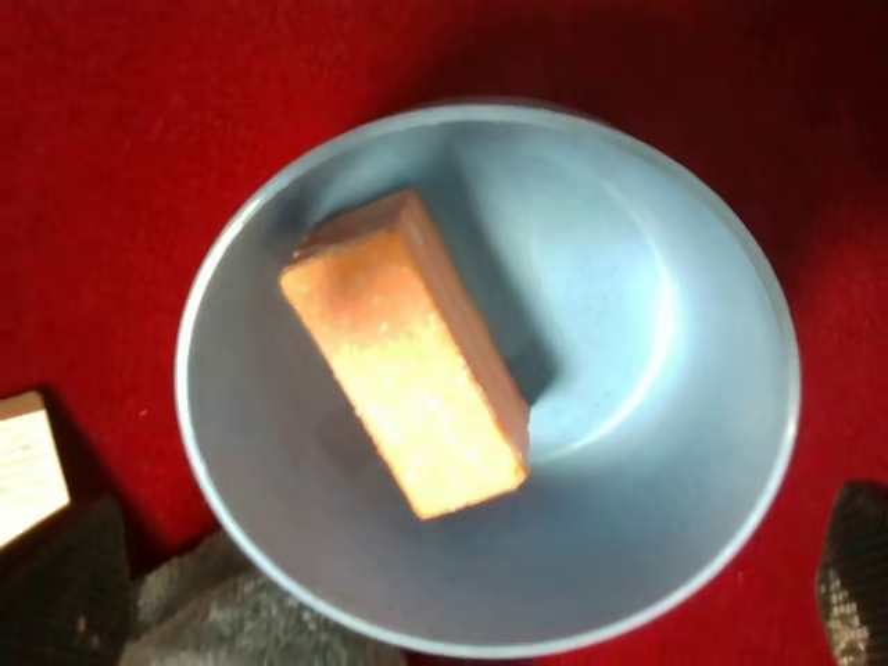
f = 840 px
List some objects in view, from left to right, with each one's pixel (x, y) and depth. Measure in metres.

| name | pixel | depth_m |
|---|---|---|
| light wooden block | [32, 482] | 0.227 |
| gray fuzzy object | [208, 605] | 0.191 |
| orange rectangular block | [376, 286] | 0.174 |
| blue bowl | [648, 335] | 0.209 |

